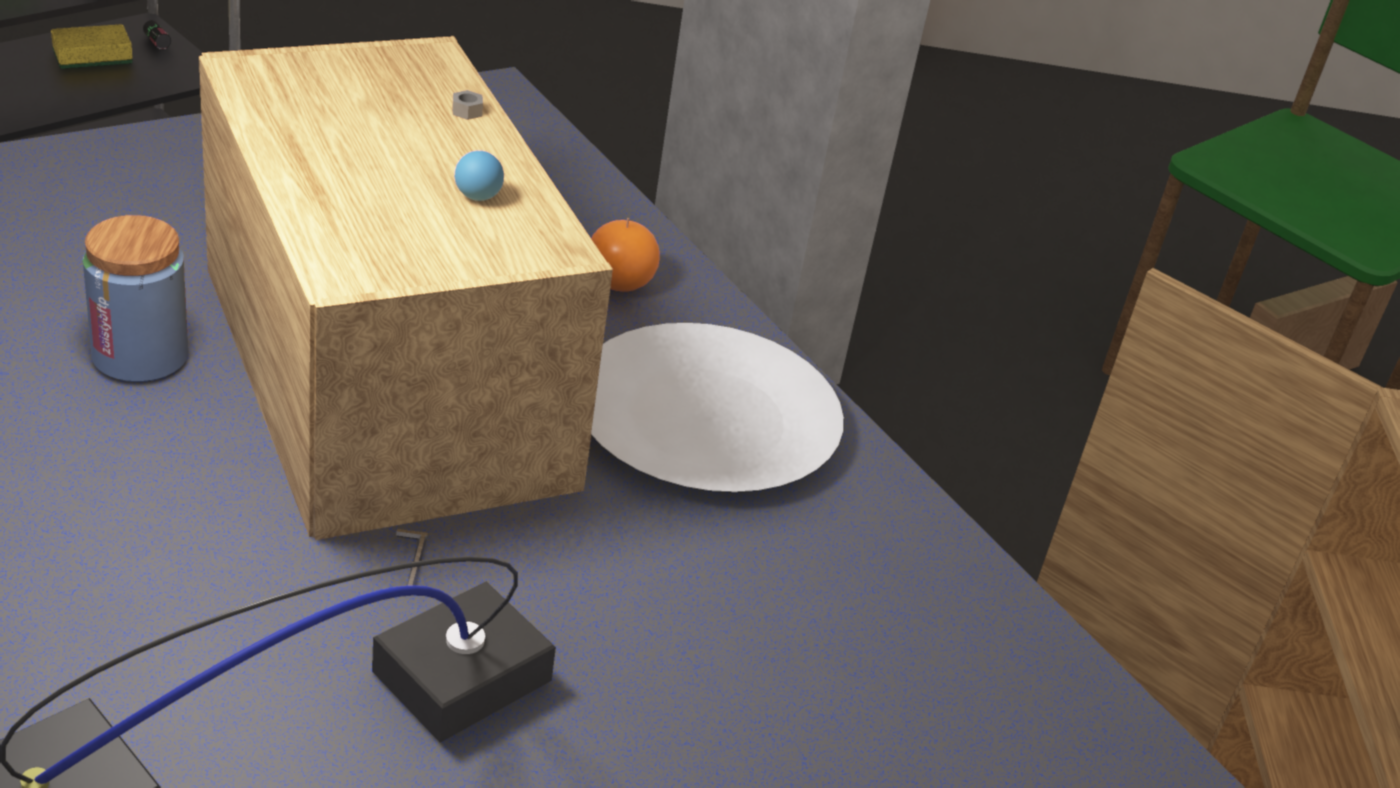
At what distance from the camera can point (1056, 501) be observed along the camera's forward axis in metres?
2.921

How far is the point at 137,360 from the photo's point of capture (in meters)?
1.466

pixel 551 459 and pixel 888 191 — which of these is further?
pixel 888 191

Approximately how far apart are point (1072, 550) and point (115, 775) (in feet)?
5.251

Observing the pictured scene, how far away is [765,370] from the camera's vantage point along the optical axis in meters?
1.614

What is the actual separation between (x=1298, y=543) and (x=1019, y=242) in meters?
1.564

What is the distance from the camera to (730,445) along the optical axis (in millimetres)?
1526

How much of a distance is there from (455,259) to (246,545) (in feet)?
0.932

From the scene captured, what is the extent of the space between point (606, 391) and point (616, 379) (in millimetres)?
23

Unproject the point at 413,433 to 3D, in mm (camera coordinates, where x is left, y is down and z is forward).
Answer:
(224, 31, 1337)

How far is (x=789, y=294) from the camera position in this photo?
2.909 meters

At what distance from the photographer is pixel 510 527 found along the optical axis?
140.6 cm

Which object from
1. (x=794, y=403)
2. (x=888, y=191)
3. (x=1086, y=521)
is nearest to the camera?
(x=794, y=403)

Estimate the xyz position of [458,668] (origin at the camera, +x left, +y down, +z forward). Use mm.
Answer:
(173, 196, 1222)

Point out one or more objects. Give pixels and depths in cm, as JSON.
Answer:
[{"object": "plate", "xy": [713, 407], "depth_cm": 156.7}, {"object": "hex key", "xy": [418, 552], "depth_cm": 136.0}]

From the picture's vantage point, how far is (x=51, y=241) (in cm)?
163.6

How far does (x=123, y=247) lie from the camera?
1425 mm

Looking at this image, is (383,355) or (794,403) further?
(794,403)
